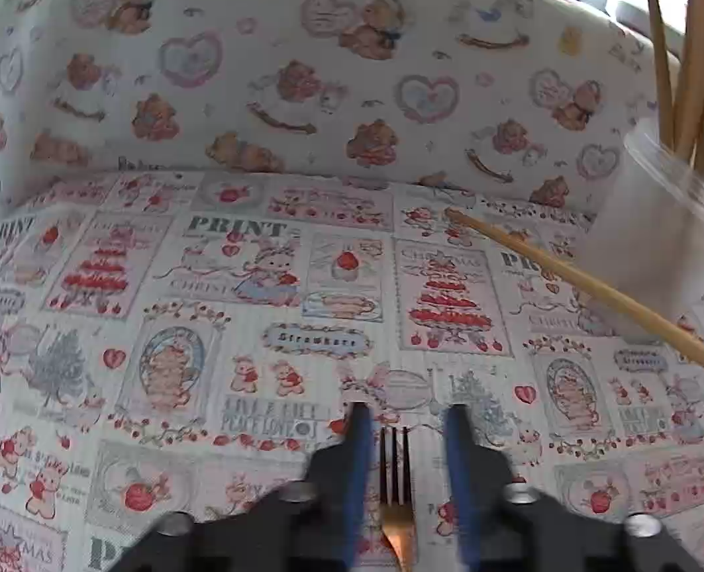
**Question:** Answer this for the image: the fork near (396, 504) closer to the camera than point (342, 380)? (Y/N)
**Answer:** Y

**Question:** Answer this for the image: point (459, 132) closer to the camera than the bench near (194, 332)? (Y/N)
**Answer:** N

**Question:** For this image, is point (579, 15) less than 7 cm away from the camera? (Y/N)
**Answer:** N

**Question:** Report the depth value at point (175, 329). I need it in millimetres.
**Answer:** It's about 161 mm away.

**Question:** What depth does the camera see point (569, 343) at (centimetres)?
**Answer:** Approximately 18.5 cm.

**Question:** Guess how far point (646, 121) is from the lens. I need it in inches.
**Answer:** It's about 6.3 in away.

